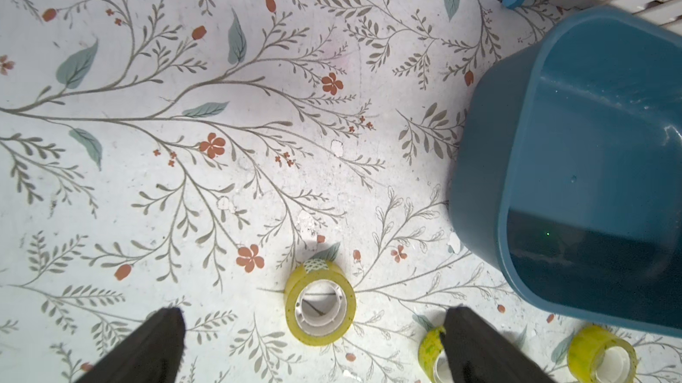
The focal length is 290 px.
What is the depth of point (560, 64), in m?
0.221
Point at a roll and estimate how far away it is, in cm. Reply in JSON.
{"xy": [317, 277], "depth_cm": 19.2}
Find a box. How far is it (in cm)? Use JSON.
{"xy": [599, 171], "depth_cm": 24.2}
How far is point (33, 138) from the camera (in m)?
0.176
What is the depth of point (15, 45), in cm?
17.1
